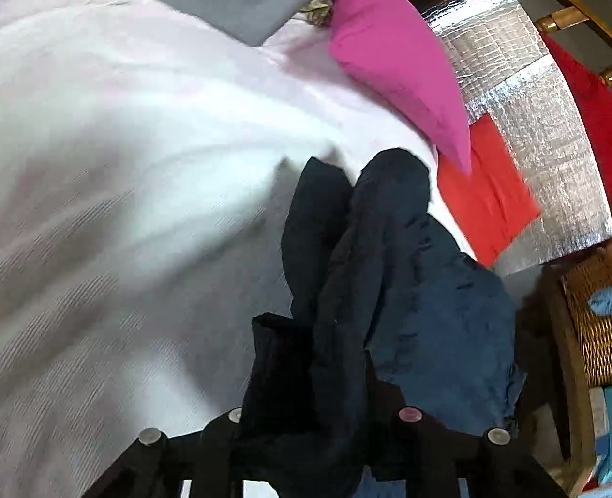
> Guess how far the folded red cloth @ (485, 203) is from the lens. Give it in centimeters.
75.7 cm
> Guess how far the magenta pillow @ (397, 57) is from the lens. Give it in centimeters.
33.6 cm
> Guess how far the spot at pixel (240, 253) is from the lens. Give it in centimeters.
17.8 cm
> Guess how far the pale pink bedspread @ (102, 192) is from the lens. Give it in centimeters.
13.0 cm
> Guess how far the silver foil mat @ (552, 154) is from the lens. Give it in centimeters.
70.3 cm
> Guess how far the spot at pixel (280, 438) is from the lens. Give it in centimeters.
7.0 cm
